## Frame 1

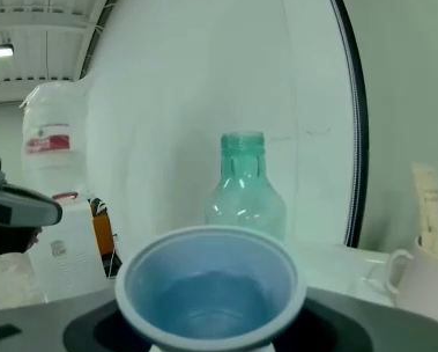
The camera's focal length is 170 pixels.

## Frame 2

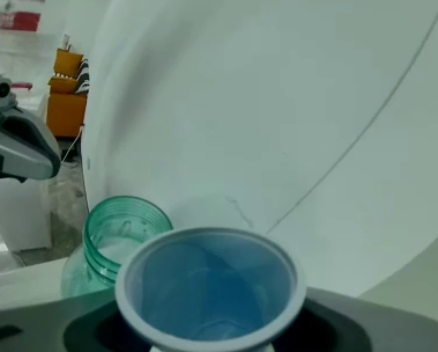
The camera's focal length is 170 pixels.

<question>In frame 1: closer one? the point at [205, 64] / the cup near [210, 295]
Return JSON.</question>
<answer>{"answer": "cup near [210, 295]"}</answer>
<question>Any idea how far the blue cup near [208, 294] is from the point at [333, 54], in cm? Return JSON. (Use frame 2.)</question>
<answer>{"answer_cm": 22.1}</answer>
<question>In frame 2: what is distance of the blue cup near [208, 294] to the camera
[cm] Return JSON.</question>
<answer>{"answer_cm": 10.3}</answer>
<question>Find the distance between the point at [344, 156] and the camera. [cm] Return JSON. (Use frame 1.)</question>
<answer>{"answer_cm": 25.6}</answer>
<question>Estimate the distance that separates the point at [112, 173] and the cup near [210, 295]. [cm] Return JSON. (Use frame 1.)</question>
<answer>{"answer_cm": 131.5}</answer>
